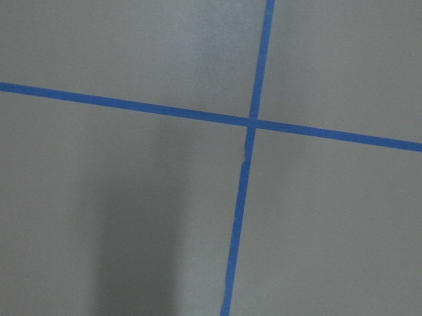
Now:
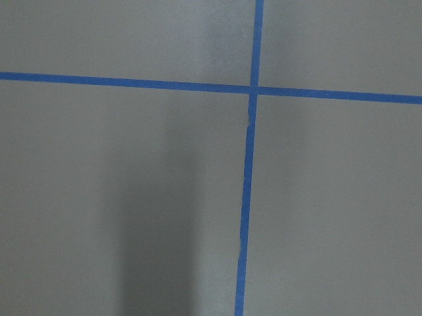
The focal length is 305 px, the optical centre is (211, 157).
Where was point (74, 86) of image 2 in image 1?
[52, 101]
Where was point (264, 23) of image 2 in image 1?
[269, 50]
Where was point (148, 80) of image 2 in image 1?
[136, 102]
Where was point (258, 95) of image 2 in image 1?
[257, 129]
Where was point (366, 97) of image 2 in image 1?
[370, 141]
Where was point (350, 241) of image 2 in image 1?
[341, 293]
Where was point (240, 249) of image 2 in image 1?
[224, 295]
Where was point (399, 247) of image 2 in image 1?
[391, 302]
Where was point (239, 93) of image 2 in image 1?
[237, 125]
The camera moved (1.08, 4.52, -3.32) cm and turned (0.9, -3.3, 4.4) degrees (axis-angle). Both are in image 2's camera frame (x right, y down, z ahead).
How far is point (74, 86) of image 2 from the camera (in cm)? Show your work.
Match in image 1: (52, 101)
Lens distortion: small
Corrected for the turn = (52, 101) rotated by (-0.9, 3.3, -4.4) degrees = (71, 119)
Shift in y = 119 - 86 = 33 px
Pixels from centre = 119 - 157 = -38 px
Depth = (focal length * move down - pixels from centre * move ahead) / shift = (305 * 4.52 - (-38) * (-3.32)) / 33 = (1378.6 - 126.16) / 33 = 1252.44 / 33 = 38.0 cm
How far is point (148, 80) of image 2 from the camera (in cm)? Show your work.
Match in image 1: (136, 102)
Lens distortion: small
Corrected for the turn = (136, 102) rotated by (-0.9, 3.3, -4.4) degrees = (151, 113)
Shift in y = 113 - 80 = 33 px
Pixels from centre = 113 - 157 = -44 px
Depth = (focal length * move down - pixels from centre * move ahead) / shift = (305 * 4.52 - (-44) * (-3.32)) / 33 = (1378.6 - 146.08) / 33 = 1232.52 / 33 = 37.3 cm
